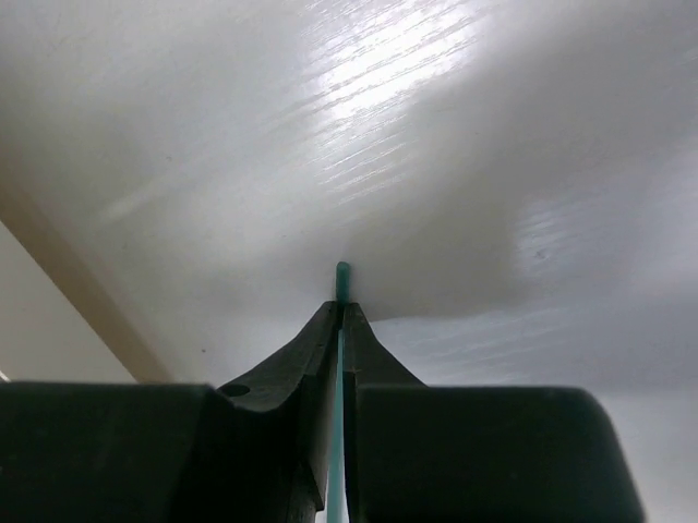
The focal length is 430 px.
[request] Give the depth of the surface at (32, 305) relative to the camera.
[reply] 15.5 centimeters
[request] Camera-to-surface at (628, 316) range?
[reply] 11.8 centimeters
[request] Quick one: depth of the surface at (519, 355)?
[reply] 13.4 centimeters
